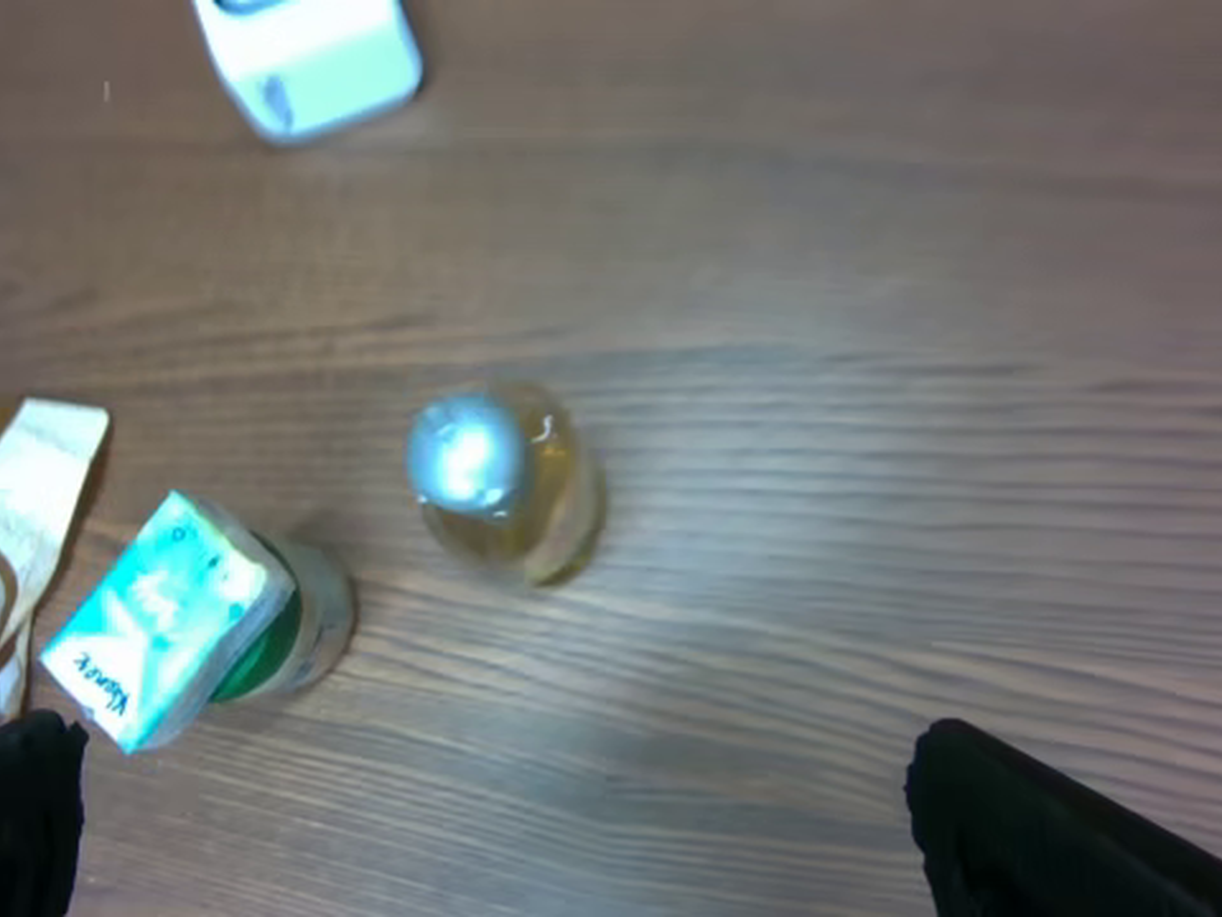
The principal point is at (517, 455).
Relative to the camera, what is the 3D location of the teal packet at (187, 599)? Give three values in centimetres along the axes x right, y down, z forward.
-11.0, 4.8, 27.3

